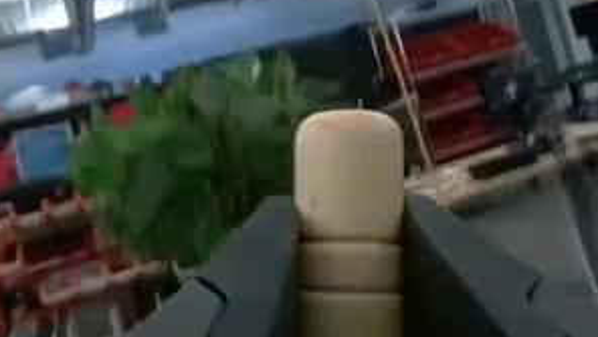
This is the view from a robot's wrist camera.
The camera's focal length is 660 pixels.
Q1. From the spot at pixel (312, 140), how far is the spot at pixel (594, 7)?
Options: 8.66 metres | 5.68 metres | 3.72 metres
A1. 5.68 metres

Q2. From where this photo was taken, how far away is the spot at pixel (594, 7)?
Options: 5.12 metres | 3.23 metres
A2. 5.12 metres

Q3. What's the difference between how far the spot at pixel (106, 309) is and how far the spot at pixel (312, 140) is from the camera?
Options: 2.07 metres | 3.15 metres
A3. 2.07 metres

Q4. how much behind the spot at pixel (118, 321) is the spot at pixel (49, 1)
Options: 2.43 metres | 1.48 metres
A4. 2.43 metres

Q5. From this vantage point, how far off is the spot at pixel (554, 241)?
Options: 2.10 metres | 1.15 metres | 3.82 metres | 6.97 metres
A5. 3.82 metres

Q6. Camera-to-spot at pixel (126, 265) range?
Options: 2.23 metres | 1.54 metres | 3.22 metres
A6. 2.23 metres

